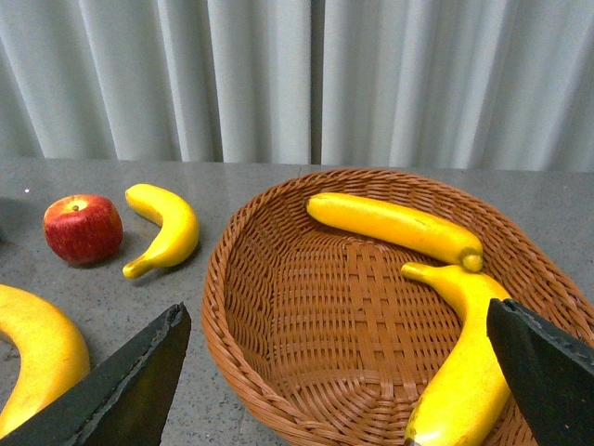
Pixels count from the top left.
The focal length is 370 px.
Would a person facing the camera need to reach to their right to get the largest banana at (458, 408)?
a: no b: yes
Answer:
a
As seen from the camera, a string stretched from the gripper to the largest banana at (458, 408) would run in which direction, right or left?
a: left b: right
Answer:
b
